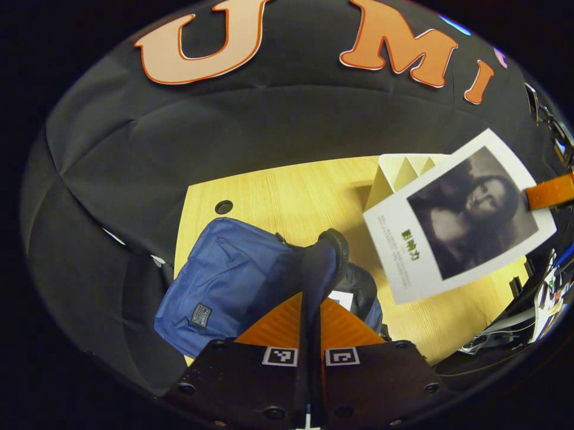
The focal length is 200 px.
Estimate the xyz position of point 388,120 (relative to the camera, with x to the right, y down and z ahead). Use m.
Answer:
(0.326, -0.357, 0.492)

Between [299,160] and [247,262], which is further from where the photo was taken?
[299,160]

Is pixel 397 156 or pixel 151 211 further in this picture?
pixel 151 211

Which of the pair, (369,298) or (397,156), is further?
(397,156)

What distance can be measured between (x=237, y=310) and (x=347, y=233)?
0.34m

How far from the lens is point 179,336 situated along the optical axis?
0.23 metres

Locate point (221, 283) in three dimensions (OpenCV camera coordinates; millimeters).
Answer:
(-124, 143, 319)

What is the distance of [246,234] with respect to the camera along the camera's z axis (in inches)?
14.59

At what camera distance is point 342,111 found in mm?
457

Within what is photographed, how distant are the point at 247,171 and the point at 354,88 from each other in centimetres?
45.5

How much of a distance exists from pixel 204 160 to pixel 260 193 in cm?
22.0

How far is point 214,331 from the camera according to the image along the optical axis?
0.832 ft

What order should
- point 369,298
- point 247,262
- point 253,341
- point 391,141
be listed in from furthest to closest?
1. point 391,141
2. point 247,262
3. point 369,298
4. point 253,341

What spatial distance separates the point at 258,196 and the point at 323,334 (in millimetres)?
531

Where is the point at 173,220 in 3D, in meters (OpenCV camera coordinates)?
(-0.442, 0.023, 0.651)

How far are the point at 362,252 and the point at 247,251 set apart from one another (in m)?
0.28

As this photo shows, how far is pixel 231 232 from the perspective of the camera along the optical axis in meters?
0.37

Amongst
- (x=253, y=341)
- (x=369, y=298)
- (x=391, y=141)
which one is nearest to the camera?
(x=253, y=341)

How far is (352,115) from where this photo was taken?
0.47 metres

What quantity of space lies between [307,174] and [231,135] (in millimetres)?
288

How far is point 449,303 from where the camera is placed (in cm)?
31.1

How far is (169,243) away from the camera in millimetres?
685

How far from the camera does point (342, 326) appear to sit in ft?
0.31
